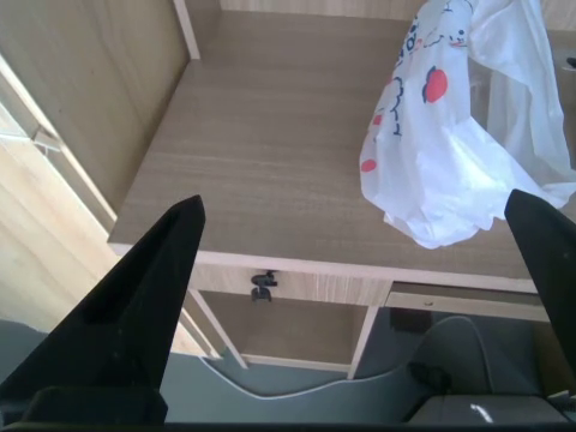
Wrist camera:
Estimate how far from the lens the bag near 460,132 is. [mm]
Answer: The bag near 460,132 sits 295 mm from the camera.
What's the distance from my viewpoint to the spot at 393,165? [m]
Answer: The spot at 393,165 lies at roughly 0.371 m from the camera.
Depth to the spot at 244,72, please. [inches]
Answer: The depth of the spot at 244,72 is 23.9 in.
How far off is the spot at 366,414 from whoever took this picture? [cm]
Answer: Measured from the camera, the spot at 366,414 is 97.8 cm away.
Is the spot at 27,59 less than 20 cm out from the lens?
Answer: Nope.
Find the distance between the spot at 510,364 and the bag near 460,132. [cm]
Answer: The distance separating the spot at 510,364 and the bag near 460,132 is roughly 97.5 cm.
